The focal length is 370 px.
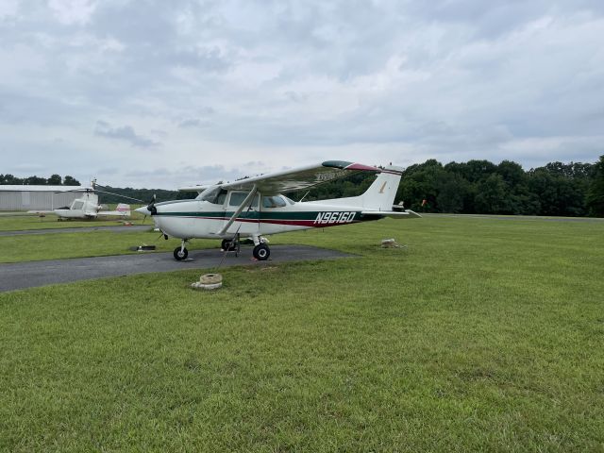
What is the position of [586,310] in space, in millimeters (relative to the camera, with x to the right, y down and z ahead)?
(4346, 1290, 5590)

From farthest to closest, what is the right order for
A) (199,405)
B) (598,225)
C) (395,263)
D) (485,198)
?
(485,198), (598,225), (395,263), (199,405)

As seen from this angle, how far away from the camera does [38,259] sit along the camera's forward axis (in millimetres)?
10867

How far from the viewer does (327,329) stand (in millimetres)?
4777

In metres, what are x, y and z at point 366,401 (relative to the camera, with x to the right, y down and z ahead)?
(0.53, 1.45, 3.02)

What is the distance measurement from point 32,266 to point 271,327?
321 inches

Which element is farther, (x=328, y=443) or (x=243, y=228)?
(x=243, y=228)

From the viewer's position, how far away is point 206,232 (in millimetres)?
11000

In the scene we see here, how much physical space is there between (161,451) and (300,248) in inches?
448

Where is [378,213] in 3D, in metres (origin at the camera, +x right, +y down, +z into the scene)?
(2.85, -0.47, 13.54)

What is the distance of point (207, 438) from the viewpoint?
8.45 ft

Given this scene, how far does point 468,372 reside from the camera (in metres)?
3.58

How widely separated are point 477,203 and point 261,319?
8400 centimetres

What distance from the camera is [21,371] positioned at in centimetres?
357

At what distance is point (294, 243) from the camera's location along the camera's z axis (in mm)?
15664

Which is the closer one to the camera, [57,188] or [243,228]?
[243,228]

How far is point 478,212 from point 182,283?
81636 mm

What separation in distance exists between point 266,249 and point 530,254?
8.44 m

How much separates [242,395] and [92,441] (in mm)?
1112

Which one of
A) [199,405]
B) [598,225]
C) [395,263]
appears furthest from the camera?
[598,225]

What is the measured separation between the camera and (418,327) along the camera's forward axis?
15.9ft

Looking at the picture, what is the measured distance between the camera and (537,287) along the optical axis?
7.15 metres

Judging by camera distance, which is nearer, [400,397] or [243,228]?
[400,397]
